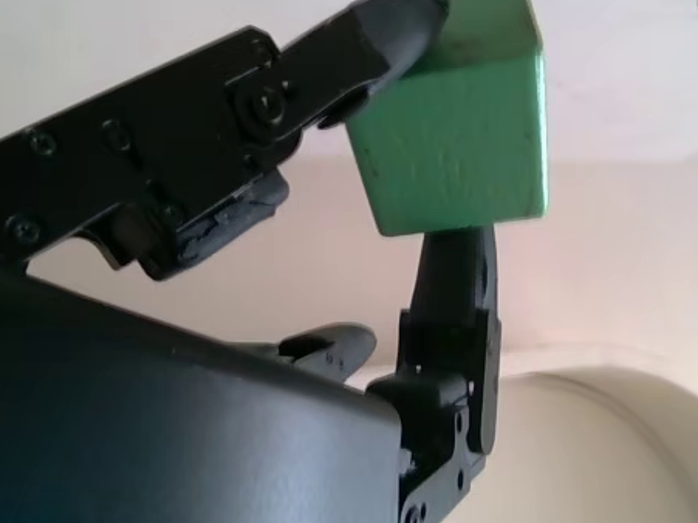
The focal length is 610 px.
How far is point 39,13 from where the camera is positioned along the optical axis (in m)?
0.385

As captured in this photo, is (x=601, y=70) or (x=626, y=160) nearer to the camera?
(x=601, y=70)

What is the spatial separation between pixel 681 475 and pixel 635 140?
1.555ft

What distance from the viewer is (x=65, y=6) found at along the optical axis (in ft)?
1.256

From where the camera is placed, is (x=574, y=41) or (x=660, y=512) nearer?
(x=574, y=41)

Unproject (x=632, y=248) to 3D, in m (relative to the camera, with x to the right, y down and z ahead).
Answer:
(0.430, -0.020, 0.920)

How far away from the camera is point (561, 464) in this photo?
2.625ft

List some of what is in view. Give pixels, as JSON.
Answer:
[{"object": "green block", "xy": [454, 132]}]

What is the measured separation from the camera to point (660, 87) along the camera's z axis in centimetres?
61.5

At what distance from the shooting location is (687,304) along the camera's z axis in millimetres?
937

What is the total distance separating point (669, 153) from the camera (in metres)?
0.846

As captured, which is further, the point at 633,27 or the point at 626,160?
the point at 626,160

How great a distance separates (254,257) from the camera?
0.706 metres

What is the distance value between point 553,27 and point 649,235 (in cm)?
56.0

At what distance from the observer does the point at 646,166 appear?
0.893 meters

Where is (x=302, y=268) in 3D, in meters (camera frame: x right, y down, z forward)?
(-0.056, 0.008, 0.730)

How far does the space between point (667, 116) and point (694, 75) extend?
109 millimetres

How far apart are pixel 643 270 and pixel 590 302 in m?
0.106
